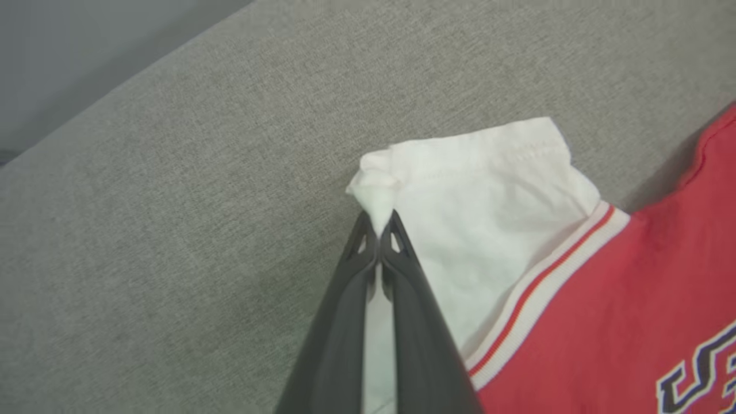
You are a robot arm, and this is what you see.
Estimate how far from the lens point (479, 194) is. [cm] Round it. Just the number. 13
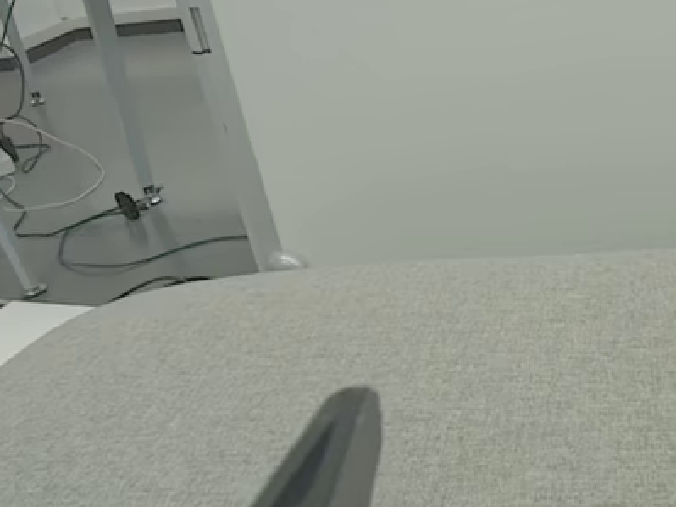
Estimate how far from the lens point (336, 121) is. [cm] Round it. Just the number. 70
